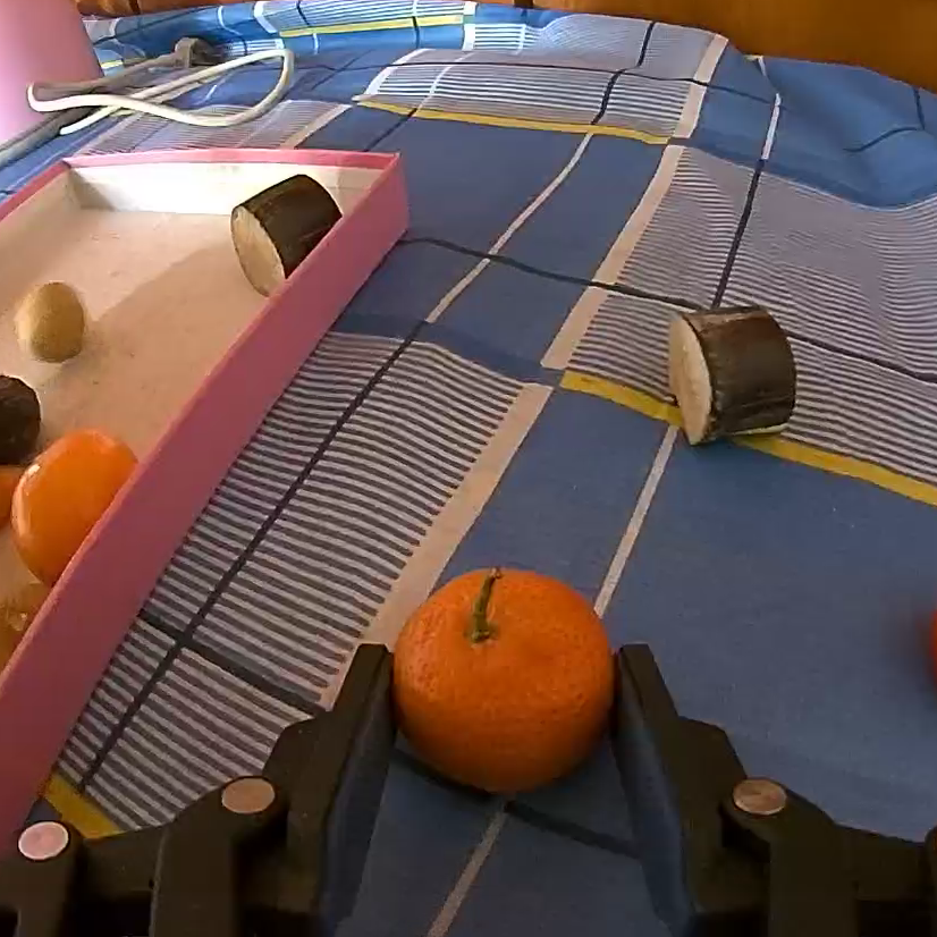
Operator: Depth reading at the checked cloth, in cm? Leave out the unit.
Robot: 14.8
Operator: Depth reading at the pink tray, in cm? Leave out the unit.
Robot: 14.3
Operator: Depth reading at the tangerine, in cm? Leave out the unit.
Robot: 10.2
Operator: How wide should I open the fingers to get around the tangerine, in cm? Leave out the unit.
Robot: 3.5
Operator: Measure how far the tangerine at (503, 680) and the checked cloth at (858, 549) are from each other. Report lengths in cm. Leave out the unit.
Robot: 9.6
